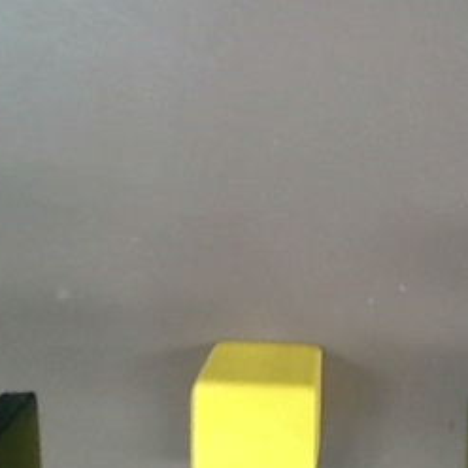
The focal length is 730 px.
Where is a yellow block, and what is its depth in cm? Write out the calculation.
Location: (257, 423)
Endpoints: (188, 420), (322, 425)
Apparent span = √((322 - 188)² + (425 - 420)²) = 134 px
Physical span ≈ 5.3 cm
Depth = focal length · physical span / apparent span = 730 · 5.3 / 134 = 28.9 cm
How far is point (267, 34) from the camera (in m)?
0.32
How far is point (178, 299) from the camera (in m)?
0.34
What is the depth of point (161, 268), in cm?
33.6
